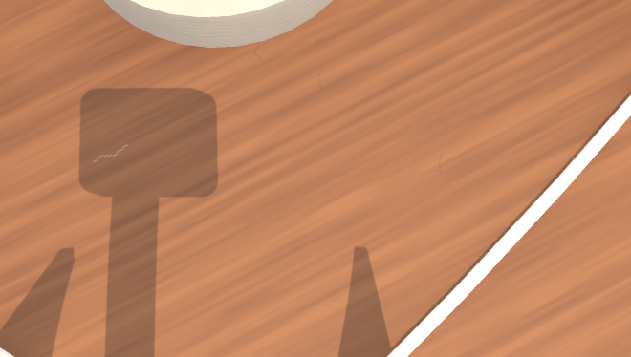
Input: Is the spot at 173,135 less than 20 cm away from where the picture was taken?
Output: No
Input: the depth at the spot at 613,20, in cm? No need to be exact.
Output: 27 cm
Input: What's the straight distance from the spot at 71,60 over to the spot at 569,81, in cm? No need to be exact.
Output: 18 cm
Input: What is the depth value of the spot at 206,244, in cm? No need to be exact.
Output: 25 cm
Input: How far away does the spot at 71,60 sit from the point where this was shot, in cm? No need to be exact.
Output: 27 cm
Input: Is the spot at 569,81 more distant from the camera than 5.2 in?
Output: Yes
